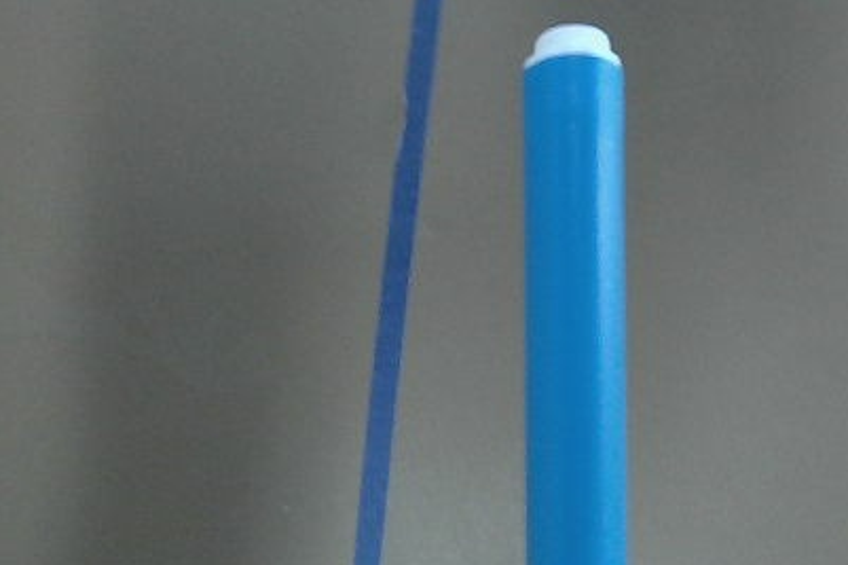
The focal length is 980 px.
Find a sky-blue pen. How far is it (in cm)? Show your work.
Location: (572, 70)
Edges: (526, 418), (623, 417)
Apparent size = sqrt((623 - 526)**2 + (418 - 417)**2) = 97 px
True size ~ 1.4 cm
Distance from the camera = focal length * true size / apparent size = 980 * 1.4 / 97 = 14.1 cm
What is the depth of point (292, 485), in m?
0.367
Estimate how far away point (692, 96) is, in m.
0.354
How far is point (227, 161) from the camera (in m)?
0.363
